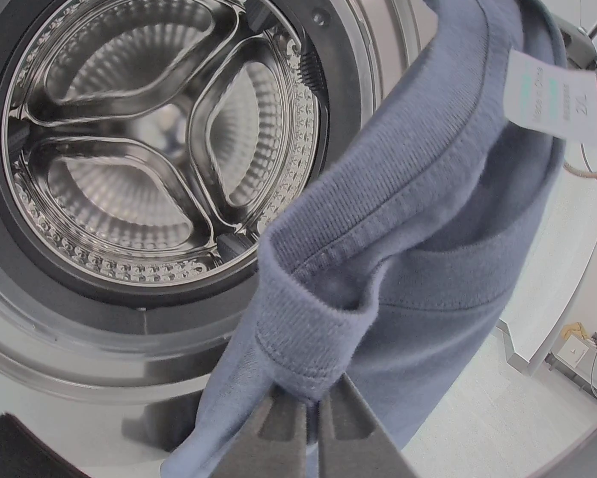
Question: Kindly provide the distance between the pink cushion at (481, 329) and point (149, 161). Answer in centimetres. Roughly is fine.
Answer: Not visible.

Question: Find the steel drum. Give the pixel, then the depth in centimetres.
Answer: (144, 141), 30 cm

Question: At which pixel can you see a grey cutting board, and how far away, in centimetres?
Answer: Not visible.

